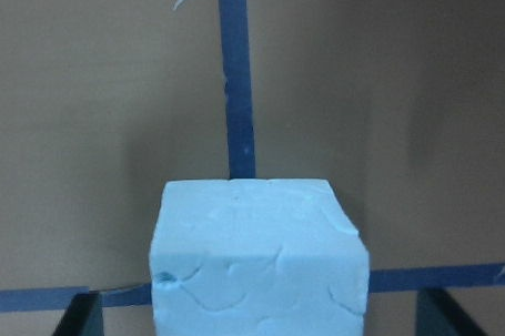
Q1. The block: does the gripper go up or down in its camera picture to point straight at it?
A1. It's up.

